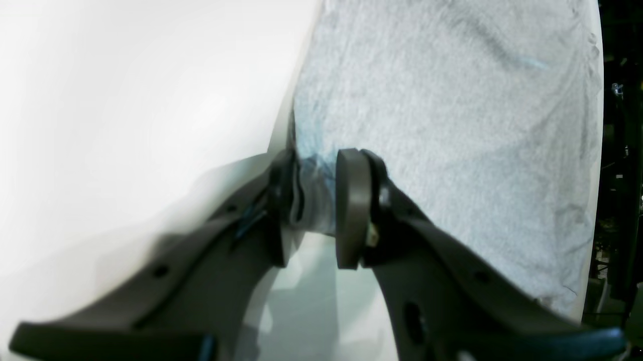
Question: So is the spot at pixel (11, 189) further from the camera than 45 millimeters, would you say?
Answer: yes

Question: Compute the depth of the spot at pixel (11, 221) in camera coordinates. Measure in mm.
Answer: 75 millimeters

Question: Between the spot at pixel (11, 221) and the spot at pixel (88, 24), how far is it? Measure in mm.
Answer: 63 millimeters

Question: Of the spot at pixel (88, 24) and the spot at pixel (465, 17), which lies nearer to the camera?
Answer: the spot at pixel (88, 24)

